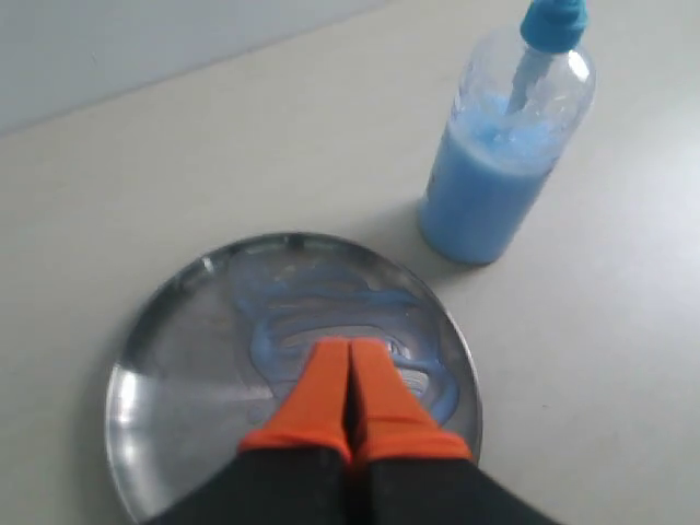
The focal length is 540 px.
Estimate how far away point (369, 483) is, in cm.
7.4
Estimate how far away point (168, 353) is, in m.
0.403
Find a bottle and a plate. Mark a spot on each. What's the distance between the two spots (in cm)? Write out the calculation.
Bottle: at (523, 97), depth ~ 32.7 cm
Plate: at (212, 358), depth ~ 40.5 cm
Gap in the image plane ~ 27.1 cm
Depth gap = 40.5 - 32.7 = 7.8 cm
Total distance = sqrt(gap in the image plane**2 + depth gap**2) = sqrt(27.1**2 + 7.8**2) = 28.2 cm
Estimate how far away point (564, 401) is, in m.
0.407
